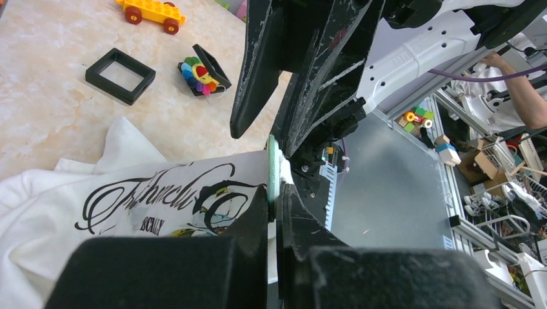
Operator: What is the forward (approach-axis) distance from the jaw tips to the flower-shaped multicoloured brooch at (198, 69)?
Robot: About 34.1 centimeters
Operator: Side offset from my fingertips to the pale green round disc at (273, 161)?
Robot: Left: 0.2 centimeters
Operator: does the gripper need to shift right to line up with the flower-shaped multicoloured brooch at (198, 69)
Write 1 for yes and 0 for no.
Robot: 0
